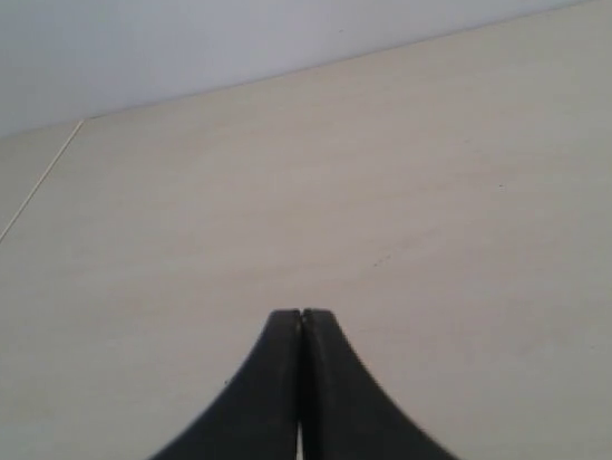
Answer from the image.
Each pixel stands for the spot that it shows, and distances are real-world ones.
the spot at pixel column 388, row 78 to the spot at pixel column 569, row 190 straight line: 25.7 cm
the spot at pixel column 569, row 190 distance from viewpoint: 38.2 cm
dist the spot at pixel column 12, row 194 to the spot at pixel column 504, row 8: 58.2 cm
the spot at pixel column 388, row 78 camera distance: 58.1 cm
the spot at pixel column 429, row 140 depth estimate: 47.2 cm
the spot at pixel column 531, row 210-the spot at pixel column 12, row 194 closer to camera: the spot at pixel column 531, row 210
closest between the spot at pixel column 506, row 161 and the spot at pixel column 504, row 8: the spot at pixel column 506, row 161
